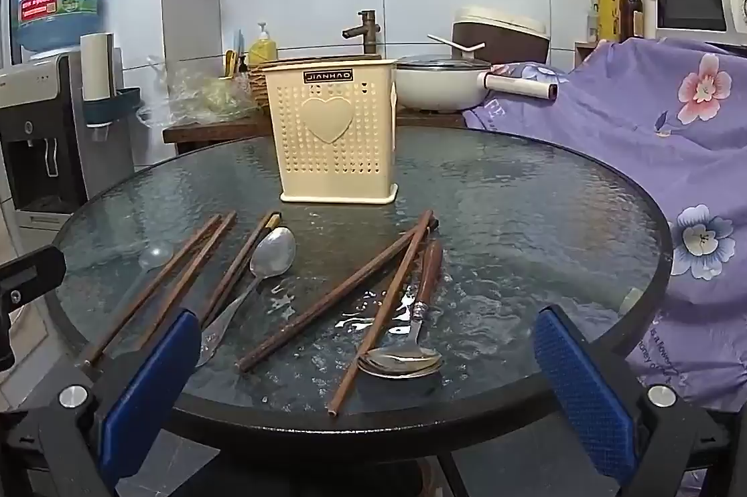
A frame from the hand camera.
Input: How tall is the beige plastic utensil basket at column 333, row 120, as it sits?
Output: 15.2 cm
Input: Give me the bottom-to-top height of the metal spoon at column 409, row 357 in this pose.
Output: 1.9 cm
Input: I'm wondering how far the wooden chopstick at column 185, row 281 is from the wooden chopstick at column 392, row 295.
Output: 16.7 cm
